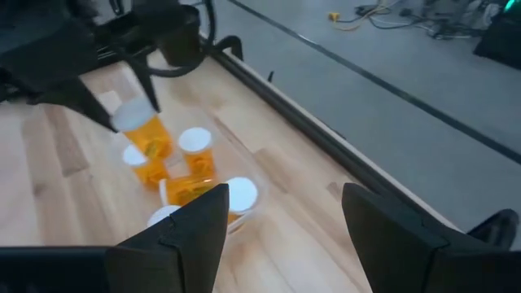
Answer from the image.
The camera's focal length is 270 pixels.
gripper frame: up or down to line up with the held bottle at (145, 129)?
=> Down.
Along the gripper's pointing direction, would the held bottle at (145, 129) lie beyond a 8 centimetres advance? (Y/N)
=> Y.
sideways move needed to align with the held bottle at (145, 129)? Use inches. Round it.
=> 5 inches left.
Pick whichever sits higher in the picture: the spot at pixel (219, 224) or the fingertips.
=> The fingertips.
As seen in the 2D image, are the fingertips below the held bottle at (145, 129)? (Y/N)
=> Y.
